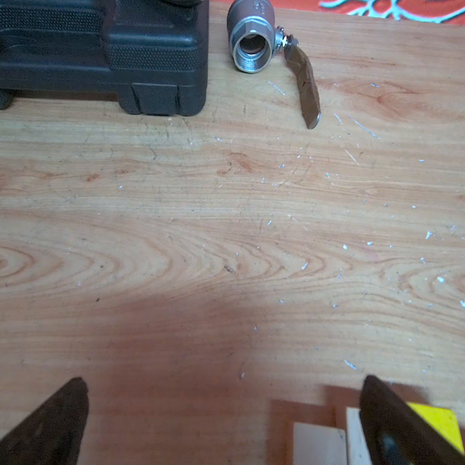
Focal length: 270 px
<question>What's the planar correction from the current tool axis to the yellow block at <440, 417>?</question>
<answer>Right: 10.4 centimetres and down: 4.5 centimetres</answer>
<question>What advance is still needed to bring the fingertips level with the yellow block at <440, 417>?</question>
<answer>About 1.8 centimetres</answer>
